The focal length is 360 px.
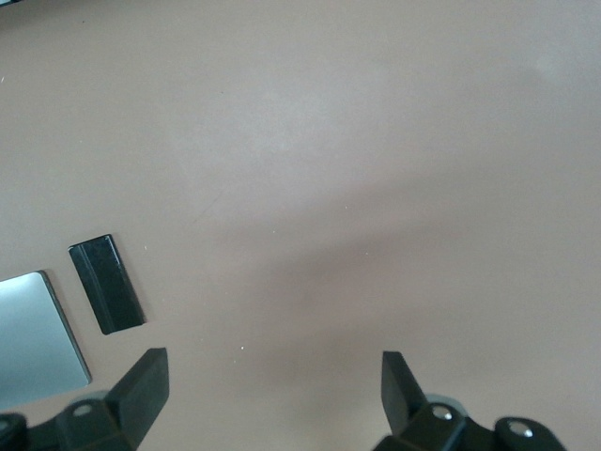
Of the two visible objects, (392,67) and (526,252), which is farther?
(526,252)

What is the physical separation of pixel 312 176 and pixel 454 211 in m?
0.226

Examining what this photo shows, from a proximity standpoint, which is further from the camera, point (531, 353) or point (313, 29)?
point (531, 353)

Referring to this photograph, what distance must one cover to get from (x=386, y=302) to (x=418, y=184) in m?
0.193

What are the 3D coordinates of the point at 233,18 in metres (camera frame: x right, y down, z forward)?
(-0.100, -0.299, 0.517)

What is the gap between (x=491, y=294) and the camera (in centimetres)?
58.0

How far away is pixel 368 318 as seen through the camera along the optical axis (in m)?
0.591

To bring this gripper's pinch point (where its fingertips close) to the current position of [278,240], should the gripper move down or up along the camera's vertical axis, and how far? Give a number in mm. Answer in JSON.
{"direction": "up", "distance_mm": 39}

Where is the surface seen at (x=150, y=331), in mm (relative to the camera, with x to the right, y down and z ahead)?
(-253, 173, 601)

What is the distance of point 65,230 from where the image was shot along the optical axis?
1.884ft

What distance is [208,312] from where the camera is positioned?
594mm

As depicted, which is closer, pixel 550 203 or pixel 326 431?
pixel 550 203

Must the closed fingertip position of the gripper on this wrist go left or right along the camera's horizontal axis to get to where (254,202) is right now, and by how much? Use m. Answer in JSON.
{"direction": "left", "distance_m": 0.065}

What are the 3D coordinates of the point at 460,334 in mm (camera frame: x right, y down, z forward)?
(259, 177, 593)

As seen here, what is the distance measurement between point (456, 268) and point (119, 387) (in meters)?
0.548

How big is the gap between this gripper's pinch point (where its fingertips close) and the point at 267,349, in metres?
0.465

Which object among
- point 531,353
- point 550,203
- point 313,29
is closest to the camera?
point 313,29

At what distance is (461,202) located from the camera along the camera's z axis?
0.556 metres

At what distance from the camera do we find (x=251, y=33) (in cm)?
52.0

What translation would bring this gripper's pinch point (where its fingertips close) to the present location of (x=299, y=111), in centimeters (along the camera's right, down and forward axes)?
(0.5, -23.1, 37.4)

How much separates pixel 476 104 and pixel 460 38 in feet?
0.318

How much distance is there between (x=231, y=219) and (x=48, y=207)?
0.291 m

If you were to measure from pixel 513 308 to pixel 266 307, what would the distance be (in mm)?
400

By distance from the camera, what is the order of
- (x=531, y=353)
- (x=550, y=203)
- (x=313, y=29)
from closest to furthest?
(x=313, y=29) < (x=550, y=203) < (x=531, y=353)

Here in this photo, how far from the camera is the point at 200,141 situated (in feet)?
1.797

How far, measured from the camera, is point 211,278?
584 mm

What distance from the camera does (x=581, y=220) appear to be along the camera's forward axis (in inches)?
21.96
